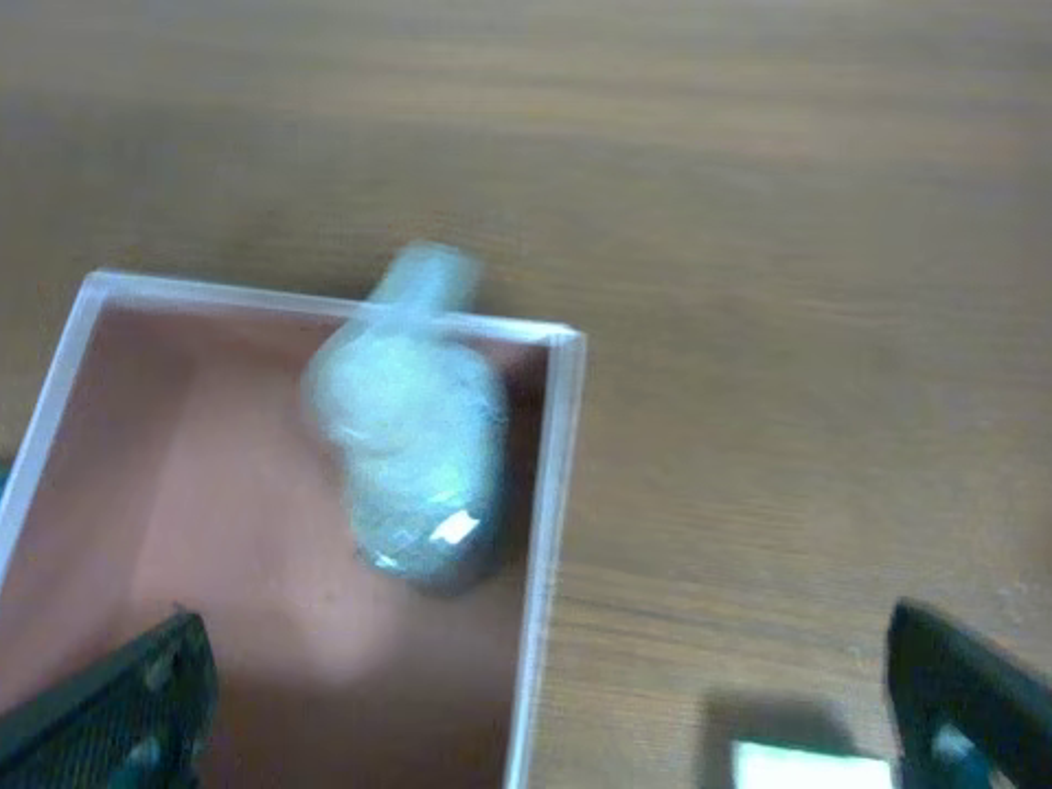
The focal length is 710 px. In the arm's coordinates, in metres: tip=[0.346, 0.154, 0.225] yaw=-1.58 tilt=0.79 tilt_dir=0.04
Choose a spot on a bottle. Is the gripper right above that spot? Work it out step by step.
Bottle: at (404, 391)
Going straight down, the gripper lands at: (550, 660)
Offset right in the picture ≈ -0.038 m
Offset up in the picture ≈ 0.071 m
Picture right, in the arm's axes = (cos(yaw), sin(yaw)) = (cos(-1.58), sin(-1.58)) = (-0.009, -1.000)
Picture up, in the arm's axes = (-sin(yaw), cos(yaw)) = (1.000, -0.009)
Move = offset right * picture right + offset up * picture up = -0.038 * (-0.009, -1.000) + 0.071 * (1.000, -0.009) = (0.071, 0.037) m
Target = tip + move = (0.346, 0.154) + (0.071, 0.037) = (0.417, 0.191) m
Length of the move = sqrt(0.071^2 + 0.037^2) = 0.080 m
Lined up (within 0.02 m)? 0.080 >= 0.02, so no
